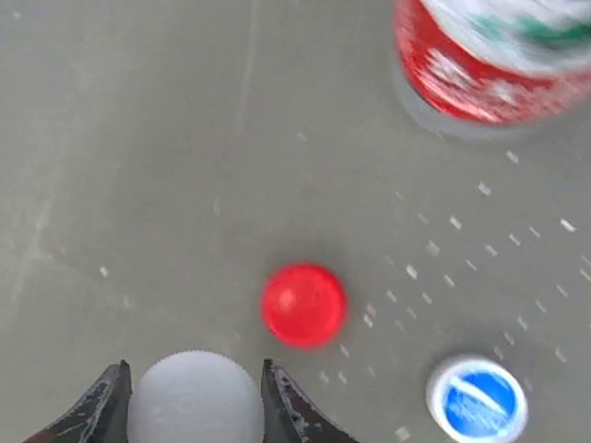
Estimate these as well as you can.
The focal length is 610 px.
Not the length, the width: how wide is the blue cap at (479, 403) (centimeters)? 3.3 centimeters.
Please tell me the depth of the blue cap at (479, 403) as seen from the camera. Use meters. 0.205 meters.
